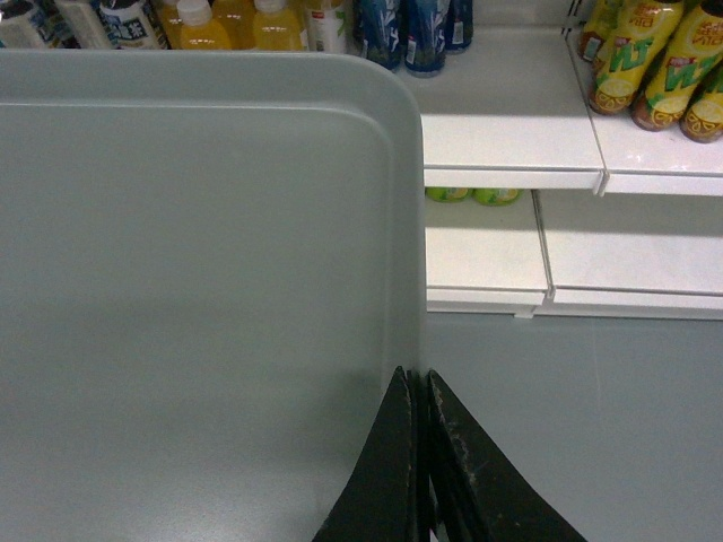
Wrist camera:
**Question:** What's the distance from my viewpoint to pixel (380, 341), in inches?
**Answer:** 4.8 inches

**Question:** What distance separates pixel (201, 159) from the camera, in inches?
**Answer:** 5.7 inches

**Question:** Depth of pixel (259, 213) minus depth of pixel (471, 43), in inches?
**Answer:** -27.5 inches

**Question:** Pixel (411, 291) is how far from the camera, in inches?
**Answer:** 4.7 inches

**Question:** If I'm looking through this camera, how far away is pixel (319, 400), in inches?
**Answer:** 4.2 inches

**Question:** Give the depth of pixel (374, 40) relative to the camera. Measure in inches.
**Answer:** 28.8 inches

